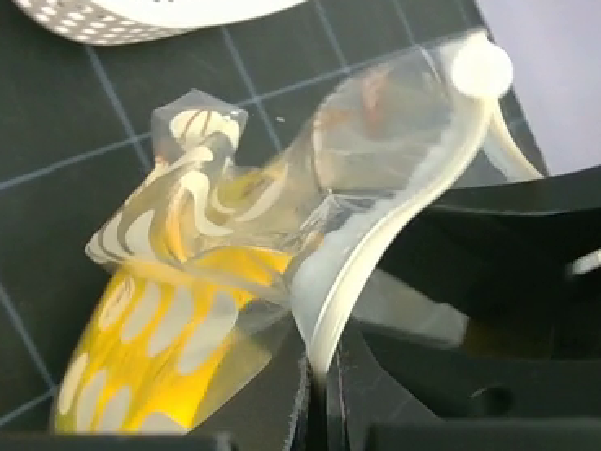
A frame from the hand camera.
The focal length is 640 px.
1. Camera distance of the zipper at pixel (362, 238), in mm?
127 millimetres.
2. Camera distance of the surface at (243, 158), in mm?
444 millimetres.
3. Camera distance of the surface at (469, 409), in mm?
150 millimetres.
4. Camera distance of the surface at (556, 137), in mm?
728 millimetres.
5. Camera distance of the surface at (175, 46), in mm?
432 millimetres.
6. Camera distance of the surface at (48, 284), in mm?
346 millimetres.
